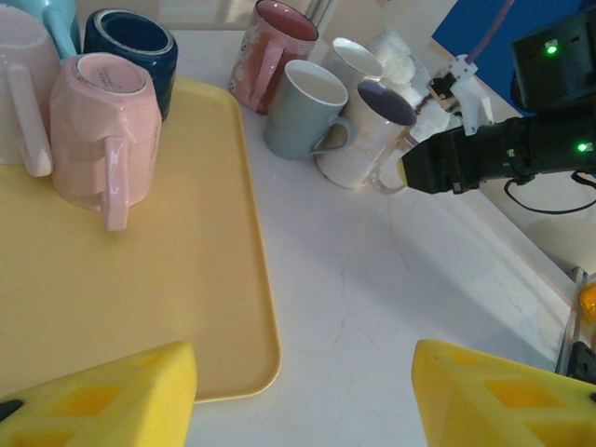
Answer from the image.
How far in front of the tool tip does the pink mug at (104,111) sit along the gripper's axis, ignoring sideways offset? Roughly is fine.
The pink mug at (104,111): 19 cm.
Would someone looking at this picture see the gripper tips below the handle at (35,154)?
Yes.
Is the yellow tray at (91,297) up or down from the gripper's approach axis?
You'd move down.
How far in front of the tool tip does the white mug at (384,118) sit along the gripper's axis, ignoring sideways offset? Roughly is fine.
The white mug at (384,118): 35 cm.
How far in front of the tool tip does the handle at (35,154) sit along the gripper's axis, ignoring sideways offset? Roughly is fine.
The handle at (35,154): 20 cm.
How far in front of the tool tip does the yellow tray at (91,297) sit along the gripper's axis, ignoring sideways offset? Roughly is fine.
The yellow tray at (91,297): 15 cm.
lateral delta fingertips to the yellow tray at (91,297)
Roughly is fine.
Roughly 16 cm to the left.
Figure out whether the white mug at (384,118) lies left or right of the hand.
right
